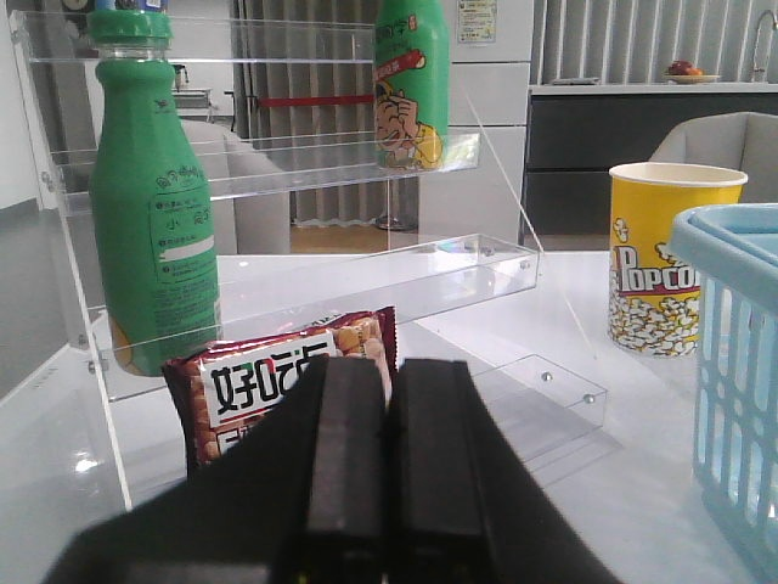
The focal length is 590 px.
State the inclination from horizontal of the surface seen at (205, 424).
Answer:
73 deg
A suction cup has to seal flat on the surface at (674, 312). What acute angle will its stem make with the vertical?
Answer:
84 deg
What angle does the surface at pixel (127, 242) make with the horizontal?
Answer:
89 deg
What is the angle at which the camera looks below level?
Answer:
20 deg
